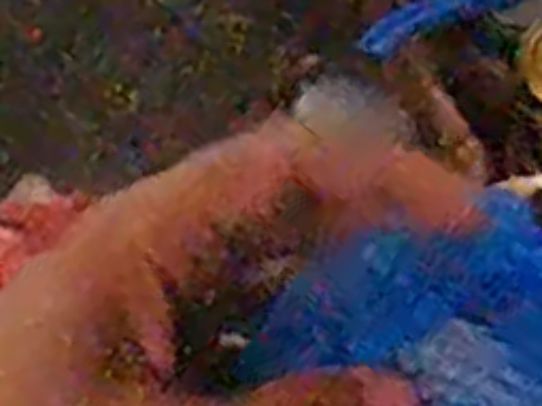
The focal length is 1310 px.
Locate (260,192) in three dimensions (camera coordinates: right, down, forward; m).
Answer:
(-0.002, -0.002, 0.303)

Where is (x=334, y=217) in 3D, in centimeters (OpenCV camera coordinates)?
(1.5, 0.4, 31.4)

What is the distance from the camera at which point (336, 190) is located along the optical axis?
1.026ft

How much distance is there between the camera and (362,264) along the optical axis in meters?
0.32

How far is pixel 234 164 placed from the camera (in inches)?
11.96

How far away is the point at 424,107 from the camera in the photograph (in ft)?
2.49

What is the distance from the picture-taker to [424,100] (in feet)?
2.50

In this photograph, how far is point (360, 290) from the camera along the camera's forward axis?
320mm

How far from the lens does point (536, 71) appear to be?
2.413 ft

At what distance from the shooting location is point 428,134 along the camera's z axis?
75.9 cm

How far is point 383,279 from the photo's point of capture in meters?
0.33
